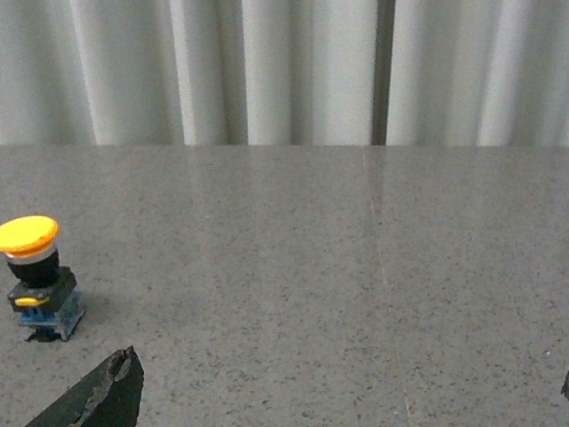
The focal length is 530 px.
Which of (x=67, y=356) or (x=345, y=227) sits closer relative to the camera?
(x=67, y=356)

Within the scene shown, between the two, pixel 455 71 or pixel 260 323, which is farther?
pixel 455 71

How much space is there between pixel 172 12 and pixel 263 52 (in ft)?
0.375

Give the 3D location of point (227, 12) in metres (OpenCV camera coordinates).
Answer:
(-0.069, -0.243, 0.659)

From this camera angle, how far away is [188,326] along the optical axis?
1.181 feet

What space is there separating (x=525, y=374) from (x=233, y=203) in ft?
1.025

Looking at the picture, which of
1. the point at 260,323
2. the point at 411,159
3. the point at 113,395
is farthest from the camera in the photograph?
the point at 411,159

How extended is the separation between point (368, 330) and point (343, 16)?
16.56 inches

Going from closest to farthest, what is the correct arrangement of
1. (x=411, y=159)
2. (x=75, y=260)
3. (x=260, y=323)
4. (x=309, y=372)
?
(x=309, y=372) < (x=260, y=323) < (x=75, y=260) < (x=411, y=159)

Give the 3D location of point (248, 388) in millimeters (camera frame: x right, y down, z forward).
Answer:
(-21, 103, 308)

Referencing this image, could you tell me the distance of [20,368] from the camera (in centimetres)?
32.5

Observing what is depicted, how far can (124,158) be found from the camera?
0.643 m

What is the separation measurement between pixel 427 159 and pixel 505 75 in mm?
149

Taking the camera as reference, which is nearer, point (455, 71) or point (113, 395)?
point (113, 395)

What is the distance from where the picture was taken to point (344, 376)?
31.6 cm

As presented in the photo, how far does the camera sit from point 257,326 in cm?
35.9

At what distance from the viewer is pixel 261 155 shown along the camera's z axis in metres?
0.649

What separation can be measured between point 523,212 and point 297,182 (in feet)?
0.755

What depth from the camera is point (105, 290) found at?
15.70 inches

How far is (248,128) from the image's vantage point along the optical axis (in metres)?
0.712

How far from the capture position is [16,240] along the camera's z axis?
0.316 m

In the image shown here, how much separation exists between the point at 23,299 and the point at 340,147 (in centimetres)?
44.0

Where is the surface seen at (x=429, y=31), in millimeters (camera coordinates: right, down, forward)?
(174, -217, 642)
